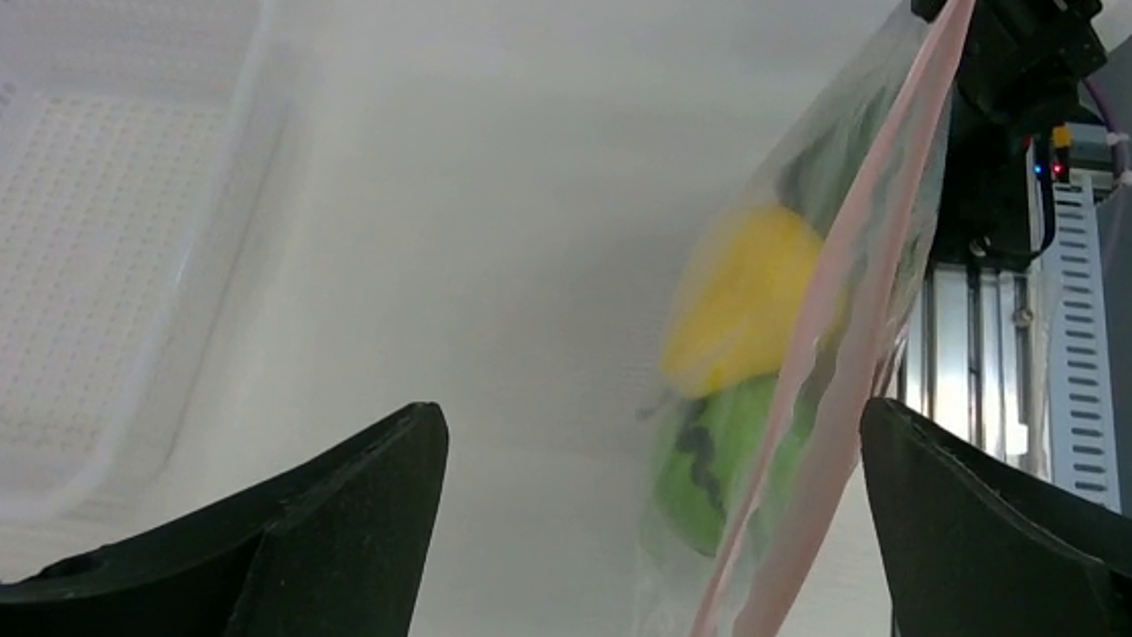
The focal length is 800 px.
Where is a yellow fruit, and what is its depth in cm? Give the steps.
Pixel: (749, 272)
Opposite edges: (706, 394), (772, 207)
Apparent span = √((772 − 706)² + (394 − 207)²) = 198 px
True span ≈ 8.0 cm
Depth = focal length × true span / apparent span = 800 × 8.0 / 198 = 32.3 cm
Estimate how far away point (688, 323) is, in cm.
32.4
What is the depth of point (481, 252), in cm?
53.4
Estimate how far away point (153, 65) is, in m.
0.568
